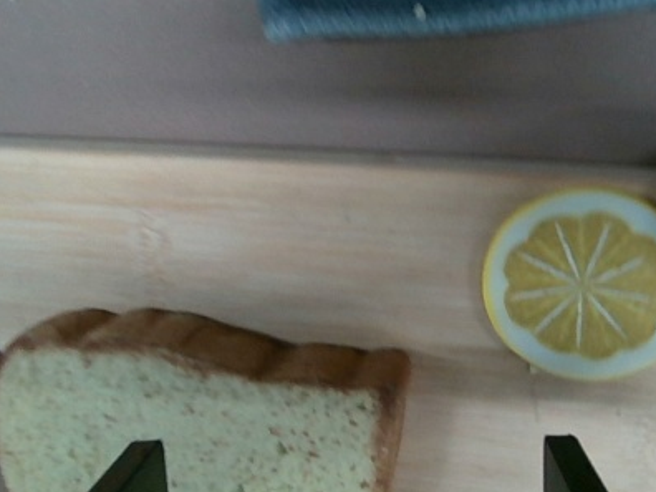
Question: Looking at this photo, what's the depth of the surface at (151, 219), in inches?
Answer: 8.2 inches.

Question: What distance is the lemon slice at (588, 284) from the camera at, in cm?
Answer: 17.1 centimeters.

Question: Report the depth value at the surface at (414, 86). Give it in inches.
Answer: 7.0 inches.

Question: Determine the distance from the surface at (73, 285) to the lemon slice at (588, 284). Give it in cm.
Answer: 16.8 centimeters.

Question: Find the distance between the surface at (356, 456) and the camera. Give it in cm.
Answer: 20.1 centimeters.

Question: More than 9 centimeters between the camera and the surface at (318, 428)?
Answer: Yes.

